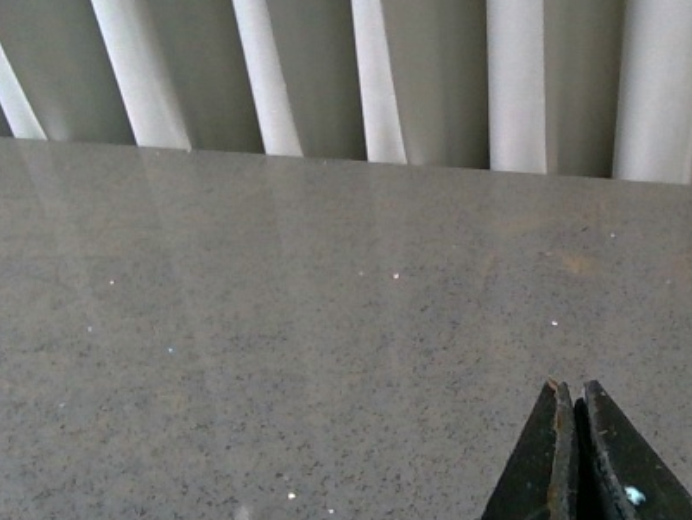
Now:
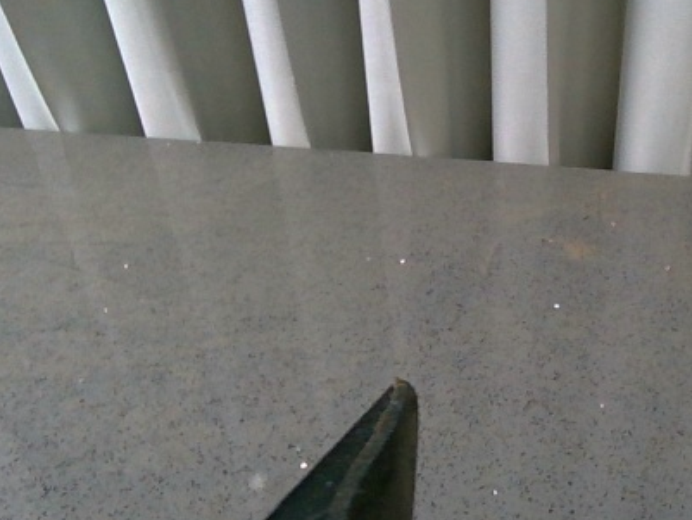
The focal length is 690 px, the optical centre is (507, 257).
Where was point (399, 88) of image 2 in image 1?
[393, 97]
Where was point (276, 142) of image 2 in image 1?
[269, 150]
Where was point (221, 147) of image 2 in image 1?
[212, 156]
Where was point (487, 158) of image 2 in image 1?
[484, 166]
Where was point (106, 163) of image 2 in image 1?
[94, 172]
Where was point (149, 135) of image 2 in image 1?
[139, 143]
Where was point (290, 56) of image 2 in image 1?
[282, 63]
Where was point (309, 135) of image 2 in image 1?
[302, 143]
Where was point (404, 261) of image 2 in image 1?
[398, 276]
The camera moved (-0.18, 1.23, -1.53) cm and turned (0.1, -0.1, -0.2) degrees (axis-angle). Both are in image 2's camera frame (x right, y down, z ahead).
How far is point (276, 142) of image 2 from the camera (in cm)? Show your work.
Same point in image 1: (269, 150)
Lens distortion: small
With the camera's turn undone = (269, 150) rotated by (-0.1, 0.1, 0.2) degrees = (271, 150)
Parallax in y = 150 - 142 = 8 px, too small to triangulate
Depth ≈ 77.1 cm
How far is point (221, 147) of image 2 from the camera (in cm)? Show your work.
Same point in image 1: (212, 156)
Lens distortion: small
With the camera's turn undone = (212, 156) rotated by (-0.1, 0.1, 0.2) degrees = (214, 156)
Parallax in y = 156 - 147 = 9 px, too small to triangulate
Depth ≈ 77.8 cm
